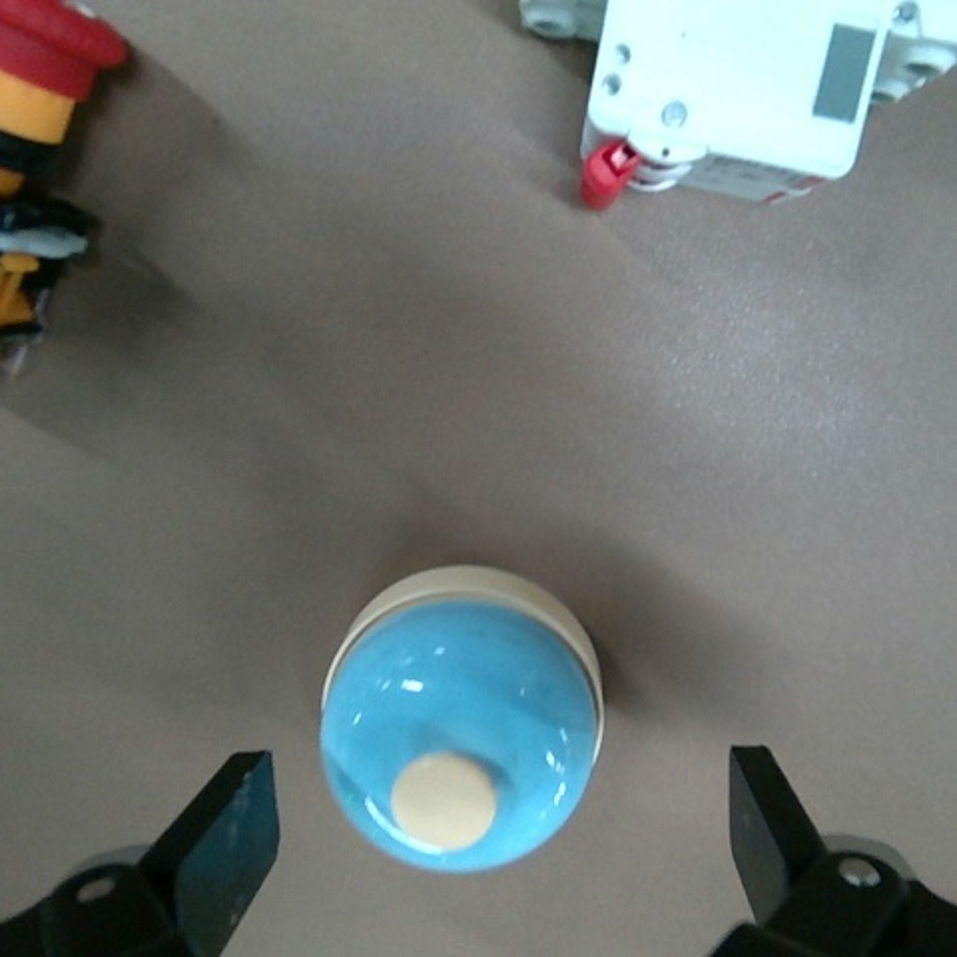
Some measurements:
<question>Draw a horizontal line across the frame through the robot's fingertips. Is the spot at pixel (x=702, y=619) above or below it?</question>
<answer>The spot at pixel (x=702, y=619) appears above the robot's fingertips in the frame.</answer>
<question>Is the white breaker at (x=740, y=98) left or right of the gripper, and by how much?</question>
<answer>4.1 centimetres right, more or less.</answer>
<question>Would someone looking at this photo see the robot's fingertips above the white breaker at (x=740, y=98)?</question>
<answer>No.</answer>
